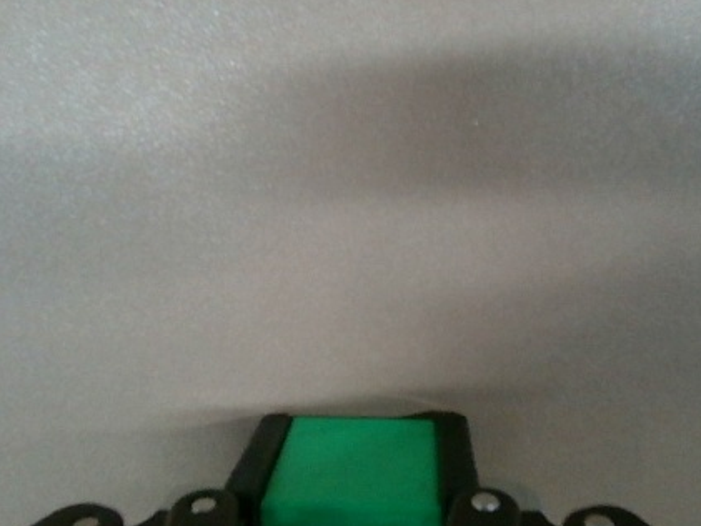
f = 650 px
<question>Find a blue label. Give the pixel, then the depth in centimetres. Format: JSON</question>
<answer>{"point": null, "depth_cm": null}</answer>
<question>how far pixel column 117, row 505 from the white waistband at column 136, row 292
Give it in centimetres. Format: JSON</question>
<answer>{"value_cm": null}</answer>
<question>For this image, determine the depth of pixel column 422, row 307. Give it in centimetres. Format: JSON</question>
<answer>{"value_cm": 14.9}</answer>
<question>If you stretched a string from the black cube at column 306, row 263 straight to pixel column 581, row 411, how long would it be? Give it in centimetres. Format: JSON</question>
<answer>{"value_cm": null}</answer>
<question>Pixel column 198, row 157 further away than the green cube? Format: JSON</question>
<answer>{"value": true}</answer>
